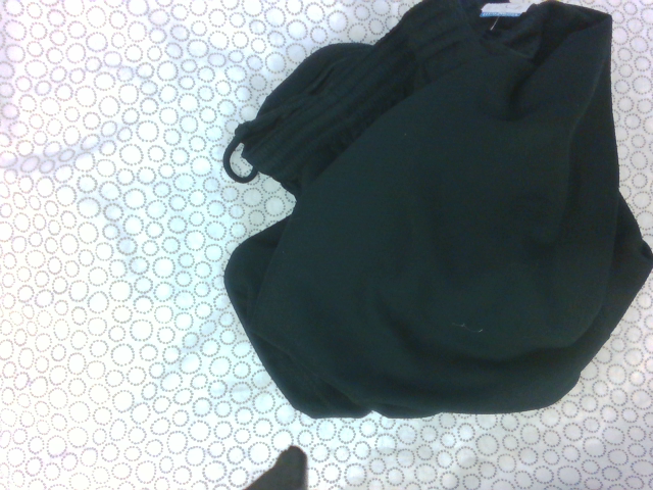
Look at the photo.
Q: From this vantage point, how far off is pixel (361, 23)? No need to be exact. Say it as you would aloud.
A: fifty-three centimetres
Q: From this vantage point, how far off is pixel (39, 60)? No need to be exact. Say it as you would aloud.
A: fifty-two centimetres
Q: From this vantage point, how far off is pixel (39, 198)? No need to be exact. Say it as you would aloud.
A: fifty-one centimetres
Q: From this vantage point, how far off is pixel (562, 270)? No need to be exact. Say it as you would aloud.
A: forty-five centimetres
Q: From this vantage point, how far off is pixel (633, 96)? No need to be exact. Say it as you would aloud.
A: fifty-two centimetres
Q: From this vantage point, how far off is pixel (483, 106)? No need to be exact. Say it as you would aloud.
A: forty-four centimetres
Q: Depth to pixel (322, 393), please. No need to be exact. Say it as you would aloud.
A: forty-seven centimetres
